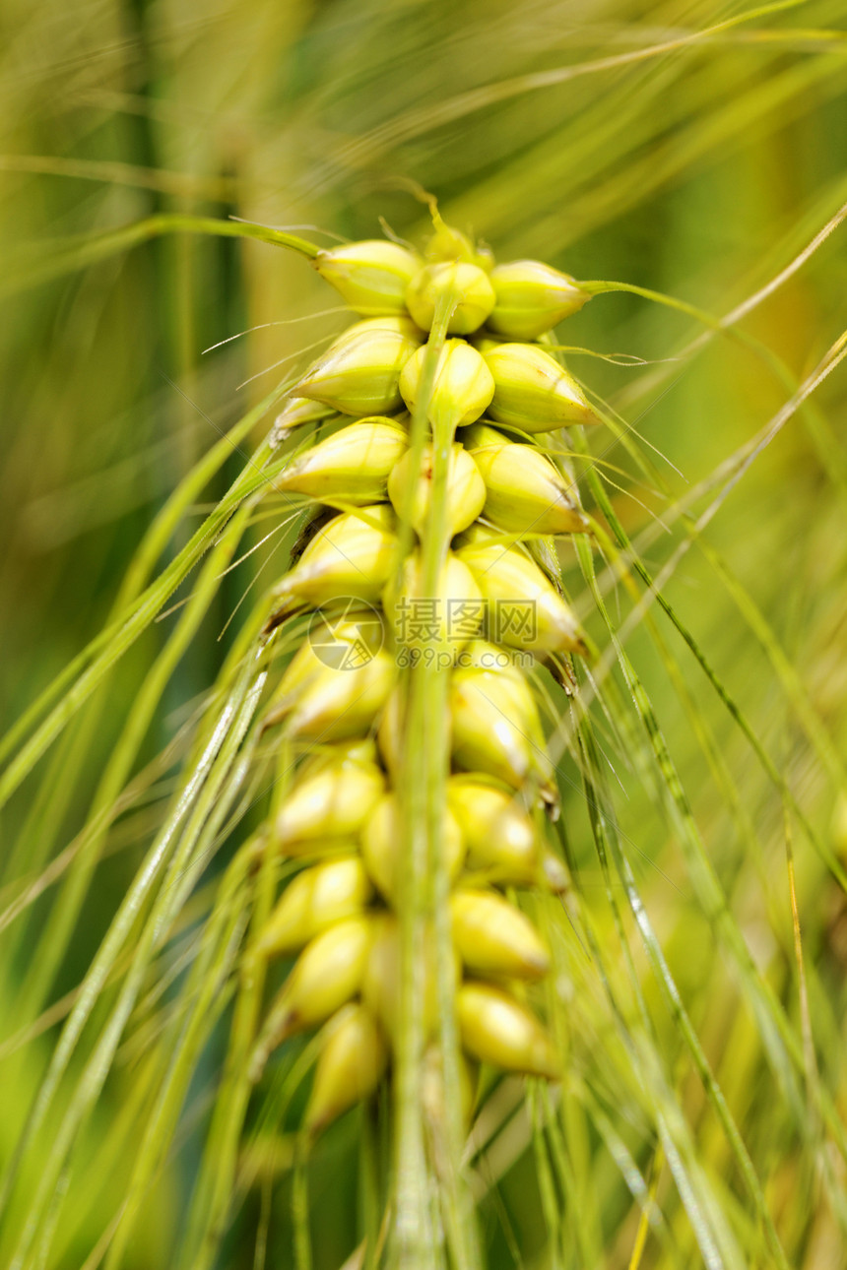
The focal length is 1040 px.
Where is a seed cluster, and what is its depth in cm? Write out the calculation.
Position in the image: (411, 629)
Edges: (365, 1093), (448, 228)
Apparent span = sqrt((448 - 365)^2 + (1093 - 228)^2) = 869 px
Physical span ≈ 4.8 cm
Distance = focal length * physical span / apparent span = 1040 * 4.8 / 869 = 5.7 cm
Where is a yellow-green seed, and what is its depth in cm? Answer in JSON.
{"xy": [496, 724], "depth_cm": 5.5}
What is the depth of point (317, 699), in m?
0.06
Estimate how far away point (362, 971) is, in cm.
5.4
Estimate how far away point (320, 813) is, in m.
0.06
